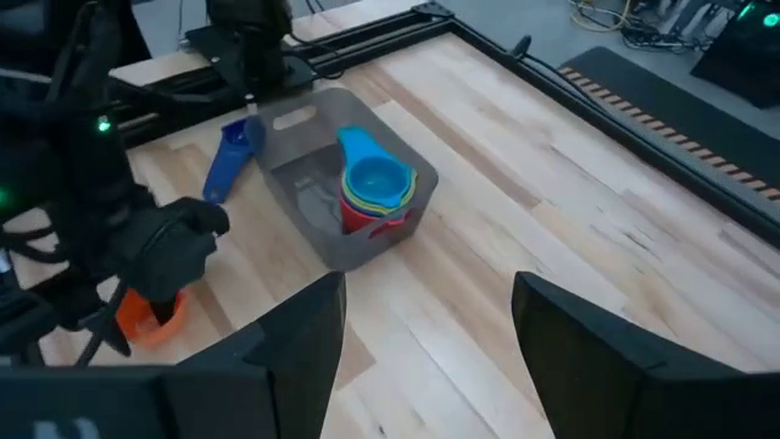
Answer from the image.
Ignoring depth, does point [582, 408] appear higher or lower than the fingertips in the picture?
Lower.
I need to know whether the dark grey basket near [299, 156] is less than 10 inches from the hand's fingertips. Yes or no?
No.
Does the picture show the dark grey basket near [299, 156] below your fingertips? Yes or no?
No.
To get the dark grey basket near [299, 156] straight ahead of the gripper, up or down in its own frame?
Down.
